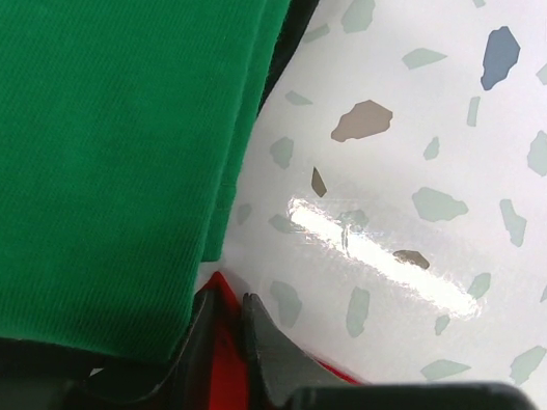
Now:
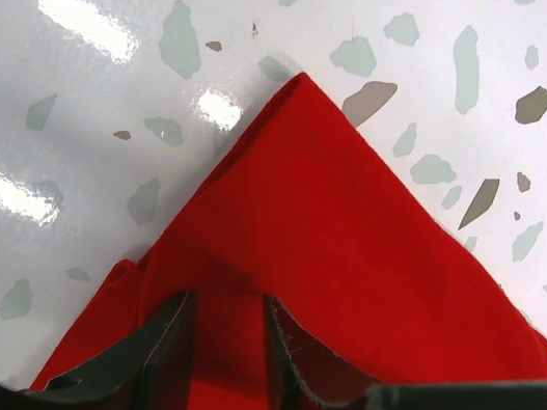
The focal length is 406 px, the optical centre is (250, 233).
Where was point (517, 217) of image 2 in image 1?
out of view
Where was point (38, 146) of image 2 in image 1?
out of view
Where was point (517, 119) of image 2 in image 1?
out of view
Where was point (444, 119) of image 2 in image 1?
out of view
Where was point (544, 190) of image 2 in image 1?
out of view
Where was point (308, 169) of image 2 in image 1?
out of view
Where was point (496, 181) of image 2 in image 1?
out of view
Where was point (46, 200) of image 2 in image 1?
out of view
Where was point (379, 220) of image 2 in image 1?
out of view
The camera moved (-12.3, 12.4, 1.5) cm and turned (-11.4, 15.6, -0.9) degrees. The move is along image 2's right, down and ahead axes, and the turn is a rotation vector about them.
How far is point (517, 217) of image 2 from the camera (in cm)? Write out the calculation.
Match in image 1: out of view, so can't triangulate
Depth ≈ 18.8 cm
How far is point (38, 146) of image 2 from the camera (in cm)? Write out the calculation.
Match in image 1: out of view, so can't triangulate
Depth ≈ 12.9 cm
